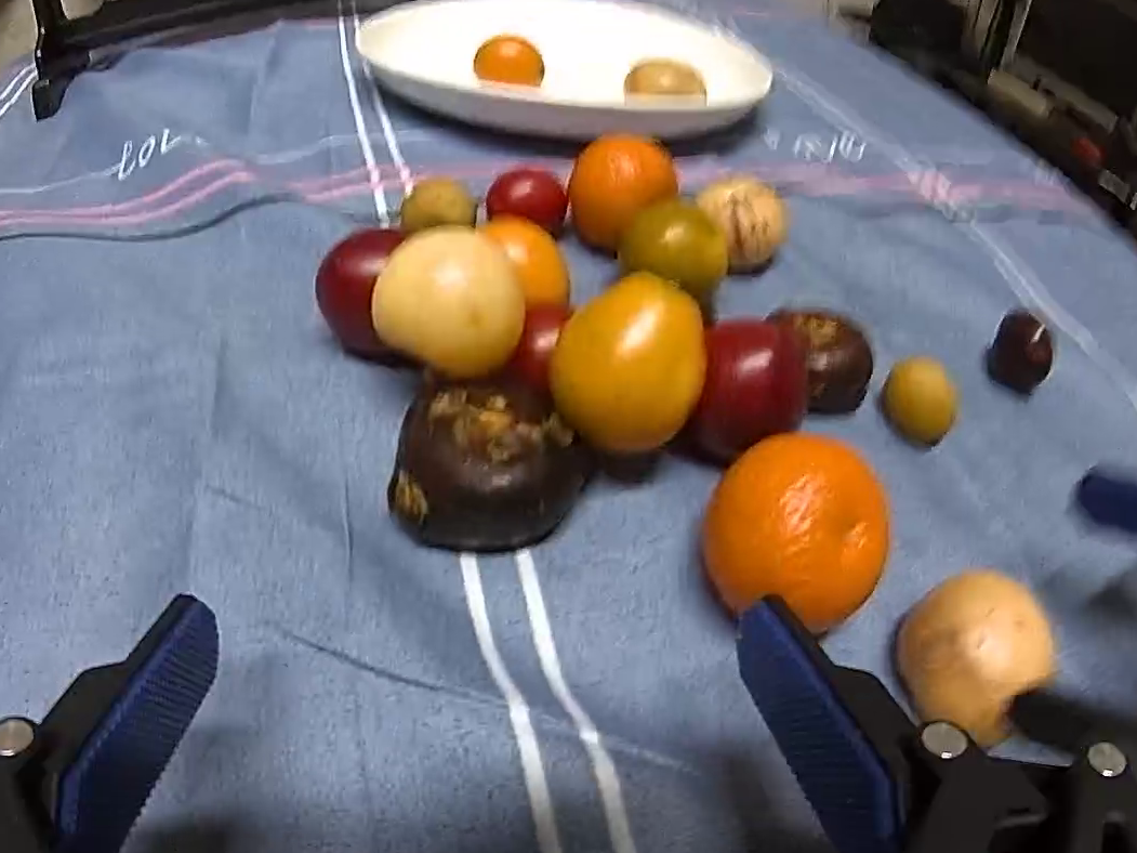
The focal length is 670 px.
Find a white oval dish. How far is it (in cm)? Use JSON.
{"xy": [562, 115], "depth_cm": 28.5}
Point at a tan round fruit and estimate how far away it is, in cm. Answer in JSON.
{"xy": [974, 656], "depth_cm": 11.0}
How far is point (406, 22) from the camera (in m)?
0.399
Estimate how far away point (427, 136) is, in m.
0.316
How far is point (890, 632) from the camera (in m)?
0.139
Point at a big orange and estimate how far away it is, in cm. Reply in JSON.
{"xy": [794, 530], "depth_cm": 12.5}
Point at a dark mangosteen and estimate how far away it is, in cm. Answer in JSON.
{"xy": [485, 472], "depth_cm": 15.2}
